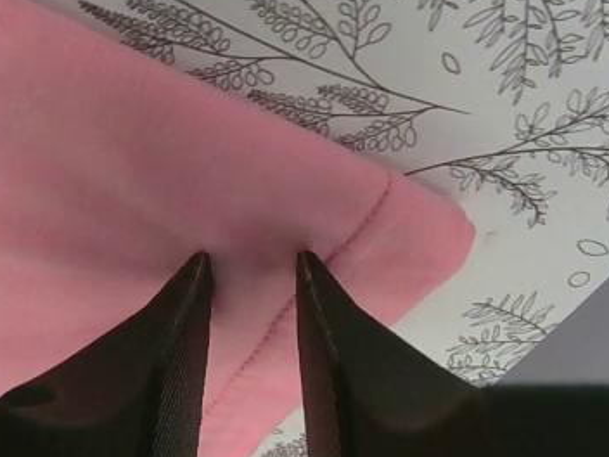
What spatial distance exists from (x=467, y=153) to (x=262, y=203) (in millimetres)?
46

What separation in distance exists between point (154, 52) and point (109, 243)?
0.04m

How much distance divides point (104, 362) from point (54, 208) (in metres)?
0.06

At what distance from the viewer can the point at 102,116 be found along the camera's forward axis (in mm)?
122

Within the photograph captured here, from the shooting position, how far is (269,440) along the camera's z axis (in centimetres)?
20.5

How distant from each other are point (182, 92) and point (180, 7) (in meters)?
0.02

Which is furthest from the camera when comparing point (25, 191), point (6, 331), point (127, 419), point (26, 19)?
point (6, 331)

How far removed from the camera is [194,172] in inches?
5.31

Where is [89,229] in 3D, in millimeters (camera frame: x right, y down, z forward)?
(-44, 0, 138)

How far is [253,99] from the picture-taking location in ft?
0.42

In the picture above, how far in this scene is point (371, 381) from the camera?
81mm

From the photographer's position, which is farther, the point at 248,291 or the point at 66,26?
the point at 248,291

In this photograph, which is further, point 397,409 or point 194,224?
point 194,224

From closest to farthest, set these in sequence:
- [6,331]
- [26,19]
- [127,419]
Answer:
[127,419] < [26,19] < [6,331]

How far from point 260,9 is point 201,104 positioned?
0.02 meters

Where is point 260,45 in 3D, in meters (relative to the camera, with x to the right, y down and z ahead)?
(-0.008, -0.033, 0.120)

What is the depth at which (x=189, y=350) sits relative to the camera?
10.6 centimetres

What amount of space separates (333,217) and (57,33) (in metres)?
0.07

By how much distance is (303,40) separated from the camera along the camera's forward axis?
12.1cm

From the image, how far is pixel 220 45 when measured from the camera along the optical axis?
4.65 inches

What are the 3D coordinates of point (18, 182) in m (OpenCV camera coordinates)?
(-0.055, -0.009, 0.126)

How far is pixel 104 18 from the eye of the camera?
0.11 meters

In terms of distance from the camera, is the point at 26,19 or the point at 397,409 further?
the point at 26,19
